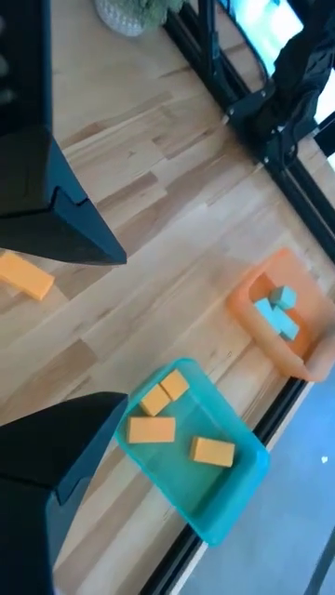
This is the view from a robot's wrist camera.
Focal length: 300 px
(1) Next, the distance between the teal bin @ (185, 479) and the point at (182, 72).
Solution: 26.5 inches
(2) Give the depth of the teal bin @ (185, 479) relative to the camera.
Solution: 15.8 inches
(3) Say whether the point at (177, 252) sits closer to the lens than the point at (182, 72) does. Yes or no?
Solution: yes
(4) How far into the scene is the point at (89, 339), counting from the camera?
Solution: 15.4 inches
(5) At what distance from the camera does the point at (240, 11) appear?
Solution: 25.3 inches
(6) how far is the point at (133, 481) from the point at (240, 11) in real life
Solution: 36.0 inches
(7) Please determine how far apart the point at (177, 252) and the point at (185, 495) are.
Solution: 13.4 inches
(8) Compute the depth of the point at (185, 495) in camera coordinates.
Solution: 15.6 inches
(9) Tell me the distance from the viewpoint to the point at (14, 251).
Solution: 13.9 inches
